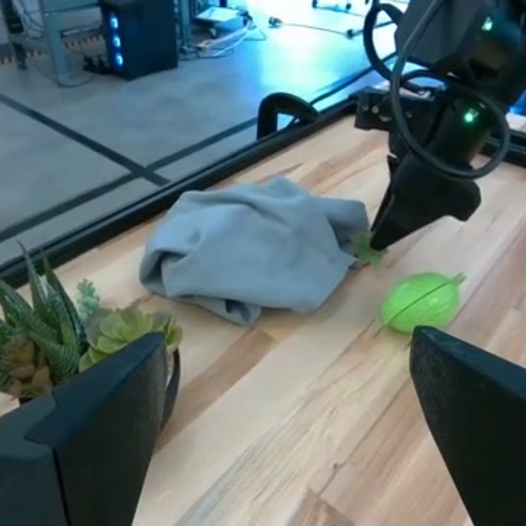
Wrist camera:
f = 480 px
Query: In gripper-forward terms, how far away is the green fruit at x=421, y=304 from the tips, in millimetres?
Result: 259 millimetres.
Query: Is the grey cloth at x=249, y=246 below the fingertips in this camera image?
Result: No.
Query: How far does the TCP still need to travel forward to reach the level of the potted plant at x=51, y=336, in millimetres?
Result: 151 millimetres.
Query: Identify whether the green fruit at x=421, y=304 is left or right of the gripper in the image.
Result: Right.
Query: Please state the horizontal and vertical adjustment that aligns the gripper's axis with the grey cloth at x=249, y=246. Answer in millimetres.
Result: Left 6 millimetres / down 70 millimetres.
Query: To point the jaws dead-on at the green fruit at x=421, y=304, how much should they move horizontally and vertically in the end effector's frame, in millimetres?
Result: Right 135 millimetres / down 106 millimetres.
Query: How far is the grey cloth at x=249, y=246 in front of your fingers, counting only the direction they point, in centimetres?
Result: 30.7 centimetres.
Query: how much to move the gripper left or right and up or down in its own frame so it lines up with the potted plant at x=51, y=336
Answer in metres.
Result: Left 0.124 metres / down 0.078 metres.
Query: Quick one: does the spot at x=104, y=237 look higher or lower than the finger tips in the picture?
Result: Higher.
